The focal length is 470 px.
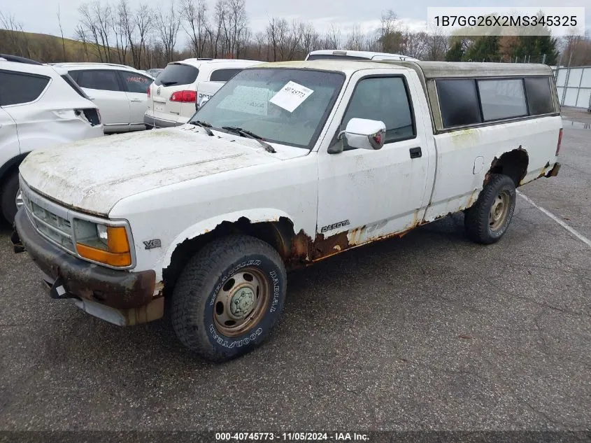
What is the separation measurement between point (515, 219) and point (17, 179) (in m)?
6.00

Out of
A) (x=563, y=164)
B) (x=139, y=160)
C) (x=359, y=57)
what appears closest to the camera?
(x=139, y=160)

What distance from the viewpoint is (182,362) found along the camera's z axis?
9.93ft

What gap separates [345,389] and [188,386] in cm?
94

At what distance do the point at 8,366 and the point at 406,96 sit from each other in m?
3.53

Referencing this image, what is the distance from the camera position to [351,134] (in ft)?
10.2

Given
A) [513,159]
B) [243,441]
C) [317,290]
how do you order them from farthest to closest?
[513,159] > [317,290] > [243,441]

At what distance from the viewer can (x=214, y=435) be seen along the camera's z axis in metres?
2.45

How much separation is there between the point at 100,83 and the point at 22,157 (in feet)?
18.4

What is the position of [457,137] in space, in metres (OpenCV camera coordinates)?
(1.48, -0.77, 4.27)

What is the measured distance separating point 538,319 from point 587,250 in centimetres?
199

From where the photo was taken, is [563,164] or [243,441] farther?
[563,164]

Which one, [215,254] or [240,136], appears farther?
[240,136]

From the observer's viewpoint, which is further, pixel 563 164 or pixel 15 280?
pixel 563 164

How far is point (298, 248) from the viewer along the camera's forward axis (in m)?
3.30

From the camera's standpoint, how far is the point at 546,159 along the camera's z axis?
559 cm

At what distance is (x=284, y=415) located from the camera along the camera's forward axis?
2.61 metres

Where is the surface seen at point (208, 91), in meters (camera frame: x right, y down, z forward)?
(-1.48, -2.21, 7.95)

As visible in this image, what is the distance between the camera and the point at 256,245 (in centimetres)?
297

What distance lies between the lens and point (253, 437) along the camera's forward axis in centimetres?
246

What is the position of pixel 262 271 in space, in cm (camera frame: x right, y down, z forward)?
(-21, 33, 305)

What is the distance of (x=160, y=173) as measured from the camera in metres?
2.71

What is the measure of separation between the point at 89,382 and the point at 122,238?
103 cm
